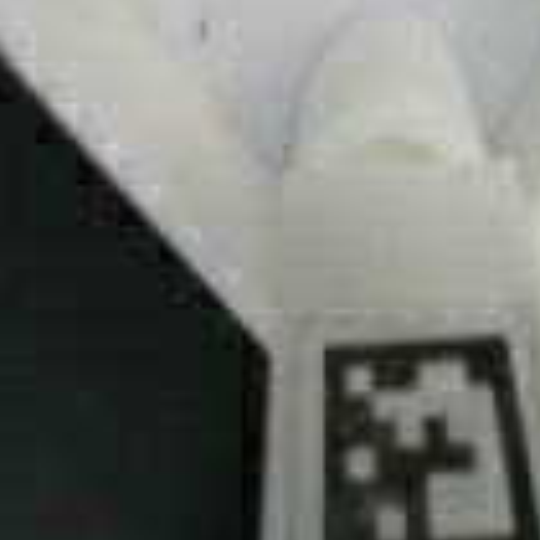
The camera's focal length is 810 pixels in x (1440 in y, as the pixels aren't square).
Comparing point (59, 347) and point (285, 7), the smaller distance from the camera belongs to point (285, 7).
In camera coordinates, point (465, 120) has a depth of 12.6 centimetres.
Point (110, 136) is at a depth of 12.1 centimetres.
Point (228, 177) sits 13.3 centimetres from the camera.
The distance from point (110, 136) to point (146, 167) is 0.6 centimetres.
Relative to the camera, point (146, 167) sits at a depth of 12.1 centimetres.
